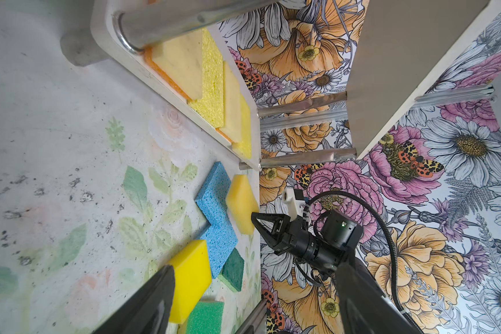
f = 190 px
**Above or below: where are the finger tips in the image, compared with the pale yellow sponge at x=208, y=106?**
In the image, the finger tips are below the pale yellow sponge at x=208, y=106.

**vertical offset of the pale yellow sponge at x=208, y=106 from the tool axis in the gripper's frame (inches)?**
You'd move 1.5 in up.

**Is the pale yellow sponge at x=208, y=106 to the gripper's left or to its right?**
I'd say left.

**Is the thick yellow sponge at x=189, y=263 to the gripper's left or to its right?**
I'd say left.

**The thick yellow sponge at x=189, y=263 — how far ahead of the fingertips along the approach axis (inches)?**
Close to 5.0 in.

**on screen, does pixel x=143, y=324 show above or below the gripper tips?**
In the picture, pixel x=143, y=324 is below the gripper tips.

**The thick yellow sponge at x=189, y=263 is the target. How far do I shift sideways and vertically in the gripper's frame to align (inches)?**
Move 3.8 in left and 5.9 in down.

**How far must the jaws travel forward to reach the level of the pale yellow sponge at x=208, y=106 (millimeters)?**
Roughly 206 mm.

